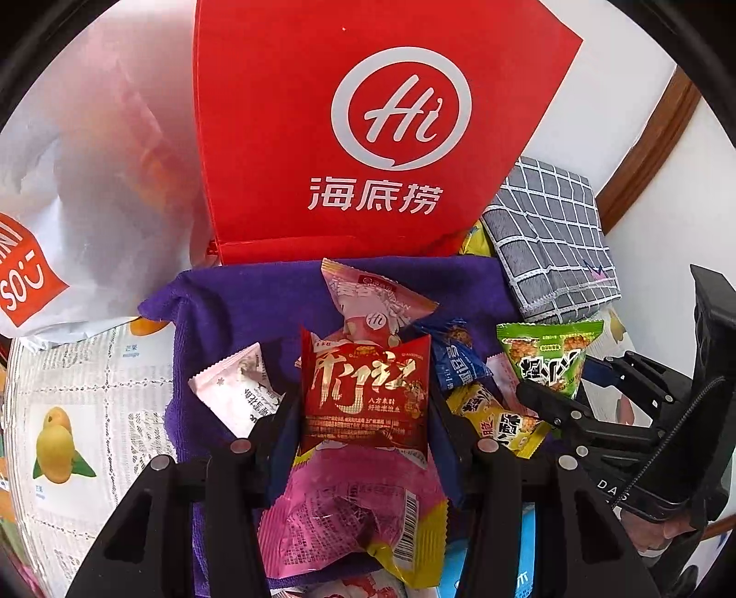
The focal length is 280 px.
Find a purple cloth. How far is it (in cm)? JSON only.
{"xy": [221, 310], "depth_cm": 18.8}
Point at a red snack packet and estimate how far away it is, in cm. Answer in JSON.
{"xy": [364, 393], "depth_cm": 10.3}
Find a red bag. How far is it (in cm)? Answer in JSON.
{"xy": [359, 127], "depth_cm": 13.2}
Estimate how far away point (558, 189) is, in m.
0.325
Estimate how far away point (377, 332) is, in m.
0.167
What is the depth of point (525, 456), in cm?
15.9
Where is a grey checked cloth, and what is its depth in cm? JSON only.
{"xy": [543, 223], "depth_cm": 29.7}
